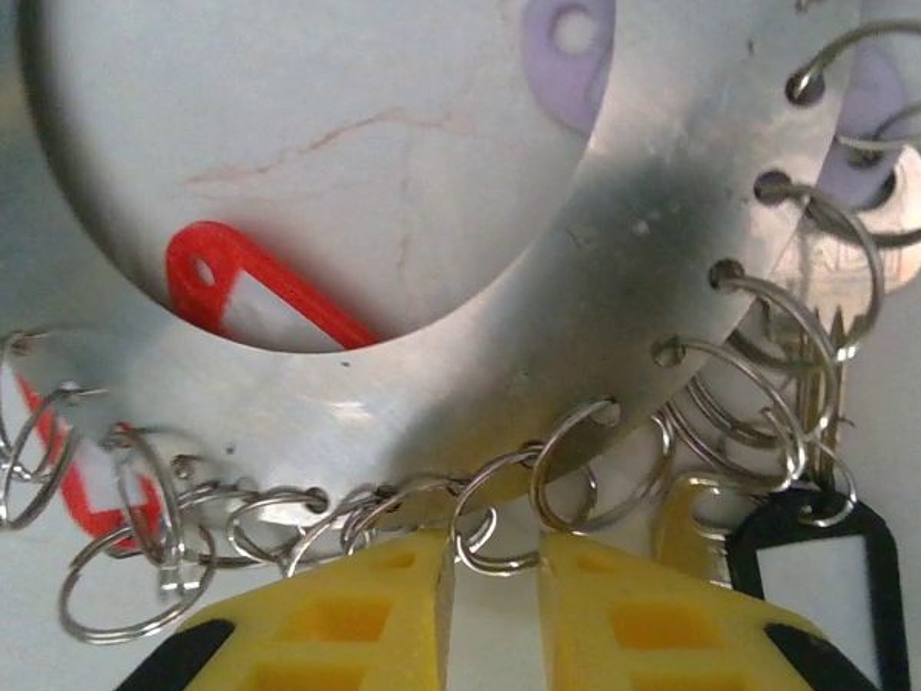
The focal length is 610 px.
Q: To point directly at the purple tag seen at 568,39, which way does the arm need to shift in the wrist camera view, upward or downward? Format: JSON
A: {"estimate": "up"}
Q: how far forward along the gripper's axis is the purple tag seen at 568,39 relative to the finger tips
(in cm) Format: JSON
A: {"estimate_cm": 2.0}
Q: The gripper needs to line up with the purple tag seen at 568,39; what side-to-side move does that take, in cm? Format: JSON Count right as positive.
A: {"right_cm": 0.9}
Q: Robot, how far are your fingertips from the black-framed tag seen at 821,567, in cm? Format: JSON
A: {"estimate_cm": 4.8}
